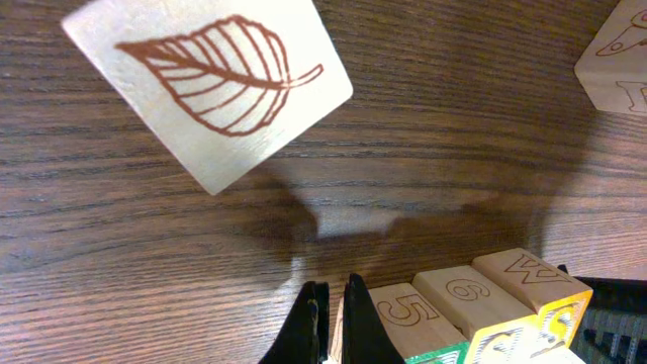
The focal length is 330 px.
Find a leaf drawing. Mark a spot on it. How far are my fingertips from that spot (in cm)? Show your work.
Where the fingertips would meet: pixel (320, 298), depth: about 9.5 cm
Leaf drawing: pixel (218, 67), depth: about 4.8 cm
Ahead = object depth - fingertip depth = 4.8 - 9.5 = -4.7 cm
Right of the fingertips: about -1.4 cm
Down from the fingertips: about -5.1 cm
Straight-line distance = sqrt(ahead^2 + right^2 + down^2) = sqrt((-4.7)^2 + (-1.4)^2 + (-5.1)^2) = 7.1 cm
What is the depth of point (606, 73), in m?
0.114
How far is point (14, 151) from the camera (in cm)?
6.7
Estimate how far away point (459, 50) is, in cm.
10.1
